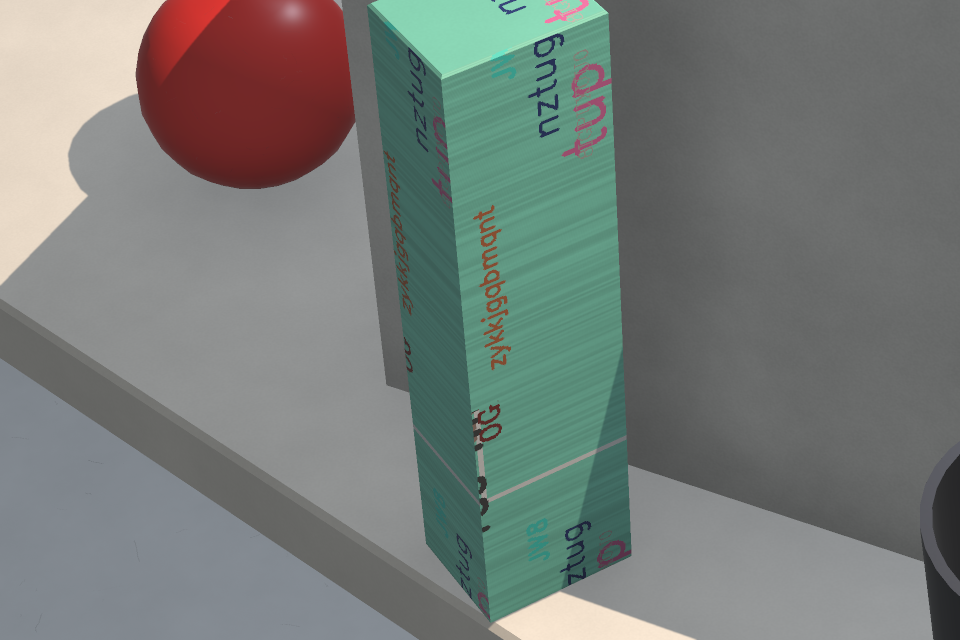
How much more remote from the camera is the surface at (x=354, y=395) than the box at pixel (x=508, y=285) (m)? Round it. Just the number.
0.15
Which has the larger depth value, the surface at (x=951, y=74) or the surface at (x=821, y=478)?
surface at (x=821, y=478)
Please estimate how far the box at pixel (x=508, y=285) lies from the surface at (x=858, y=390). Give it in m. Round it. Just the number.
0.11
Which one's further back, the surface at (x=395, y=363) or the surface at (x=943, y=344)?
surface at (x=395, y=363)
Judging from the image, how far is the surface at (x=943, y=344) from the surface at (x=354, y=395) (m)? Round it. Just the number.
0.21
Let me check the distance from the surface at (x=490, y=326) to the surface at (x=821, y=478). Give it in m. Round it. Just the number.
0.13
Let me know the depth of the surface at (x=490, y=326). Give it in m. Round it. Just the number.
0.76
